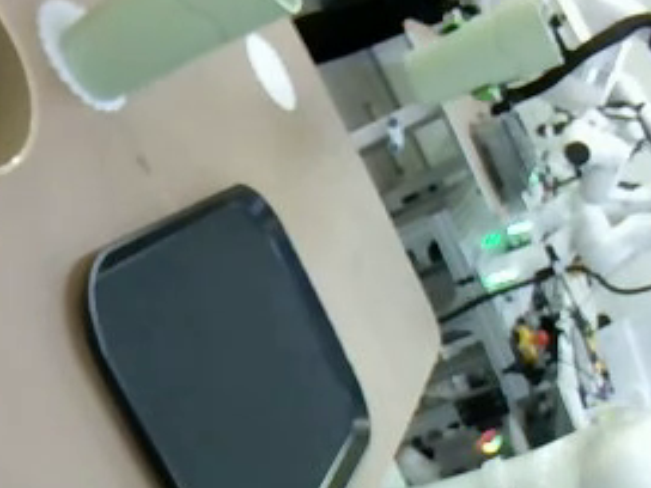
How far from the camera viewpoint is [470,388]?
9.056 feet

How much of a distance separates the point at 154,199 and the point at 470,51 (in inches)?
18.37

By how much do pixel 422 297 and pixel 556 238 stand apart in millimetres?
1422

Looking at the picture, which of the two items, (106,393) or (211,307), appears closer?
(106,393)

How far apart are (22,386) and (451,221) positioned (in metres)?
2.275

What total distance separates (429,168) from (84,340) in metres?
2.583

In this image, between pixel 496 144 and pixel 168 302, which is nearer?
pixel 168 302

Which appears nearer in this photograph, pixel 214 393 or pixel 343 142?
pixel 214 393

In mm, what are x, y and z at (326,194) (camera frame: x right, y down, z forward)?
(2, -56, 996)

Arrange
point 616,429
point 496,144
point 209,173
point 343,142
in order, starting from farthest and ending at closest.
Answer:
point 496,144 > point 343,142 > point 616,429 > point 209,173

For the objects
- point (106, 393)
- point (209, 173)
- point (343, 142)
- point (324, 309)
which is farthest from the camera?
point (343, 142)

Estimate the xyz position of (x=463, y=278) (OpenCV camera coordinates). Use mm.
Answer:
(406, 97, 2558)

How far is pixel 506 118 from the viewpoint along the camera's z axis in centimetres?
263.9

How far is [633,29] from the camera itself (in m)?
1.021

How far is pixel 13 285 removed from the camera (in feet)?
1.509

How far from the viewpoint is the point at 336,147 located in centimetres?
110.9

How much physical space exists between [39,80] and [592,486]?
767mm

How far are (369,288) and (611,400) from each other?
176.5 cm

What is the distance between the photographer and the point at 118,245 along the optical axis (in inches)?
21.28

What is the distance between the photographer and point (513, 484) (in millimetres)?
1030

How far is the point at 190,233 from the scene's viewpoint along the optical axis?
0.664 metres

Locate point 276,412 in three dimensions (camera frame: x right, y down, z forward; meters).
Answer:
(-0.038, 0.131, 0.672)

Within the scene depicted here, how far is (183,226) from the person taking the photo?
2.134 ft
